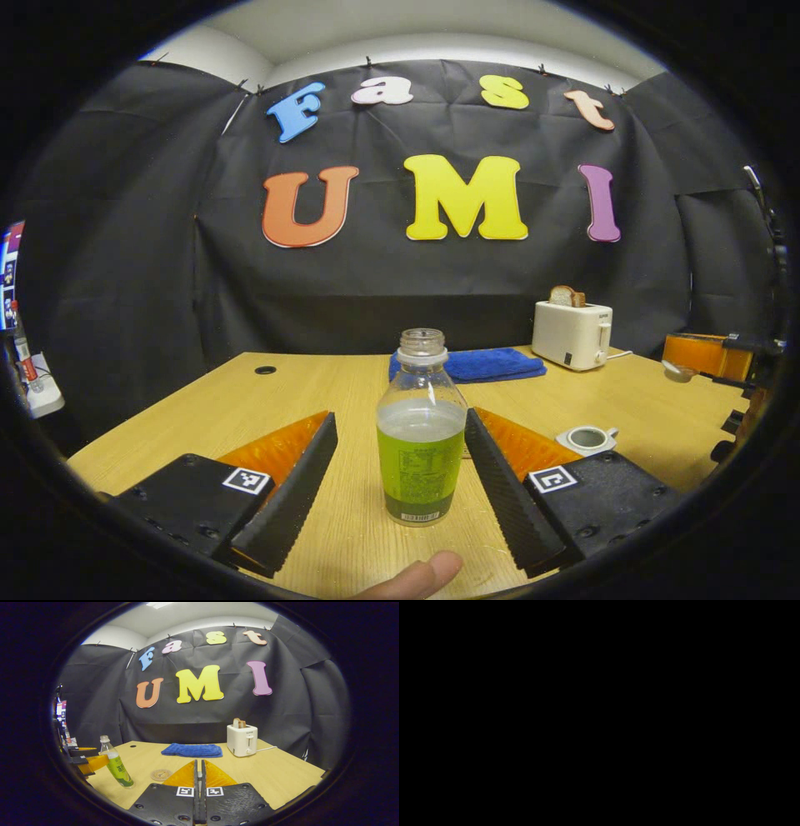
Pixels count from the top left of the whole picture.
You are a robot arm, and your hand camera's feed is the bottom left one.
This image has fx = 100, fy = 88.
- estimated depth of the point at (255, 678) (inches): 22.4
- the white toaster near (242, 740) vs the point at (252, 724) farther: point at (252, 724)
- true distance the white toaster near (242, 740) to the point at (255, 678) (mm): 477
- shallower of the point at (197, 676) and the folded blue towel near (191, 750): folded blue towel near (191, 750)
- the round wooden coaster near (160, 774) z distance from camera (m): 0.316
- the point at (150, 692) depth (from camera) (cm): 80.2
